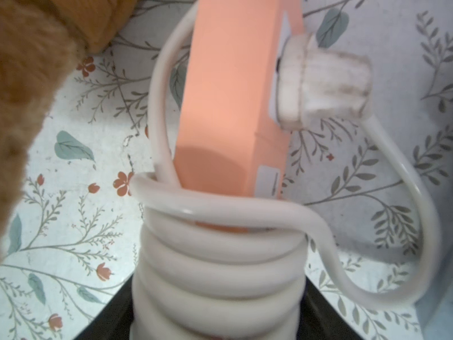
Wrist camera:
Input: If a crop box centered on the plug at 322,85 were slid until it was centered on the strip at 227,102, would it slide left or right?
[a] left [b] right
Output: [a] left
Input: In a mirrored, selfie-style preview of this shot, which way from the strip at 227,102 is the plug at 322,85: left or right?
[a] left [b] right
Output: [a] left
